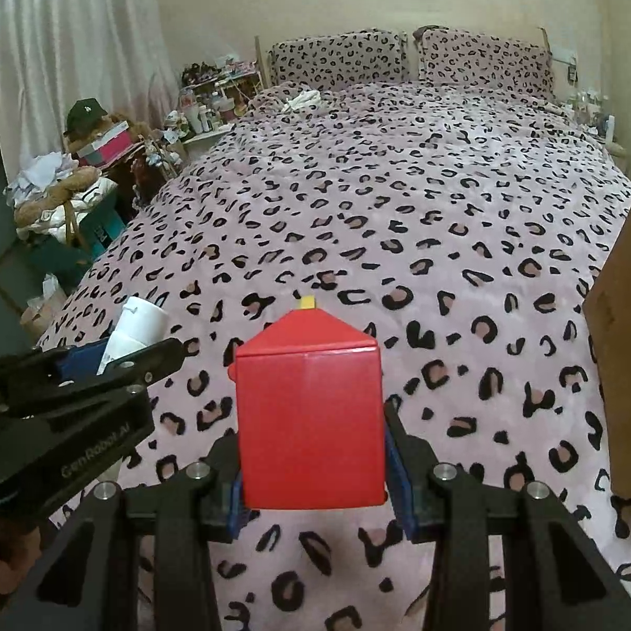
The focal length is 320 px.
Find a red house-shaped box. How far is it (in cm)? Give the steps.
Pixel: (309, 413)
Edges: (237, 411), (382, 397)
Size in the image = √((382 − 237)² + (411 − 397)²) = 146 px
True size ≈ 3.9 cm
Distance = focal length × true size ÷ size in the image = 320 × 3.9 ÷ 146 = 8.5 cm
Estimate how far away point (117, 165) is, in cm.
109.7
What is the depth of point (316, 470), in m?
0.077
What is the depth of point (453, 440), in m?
0.268
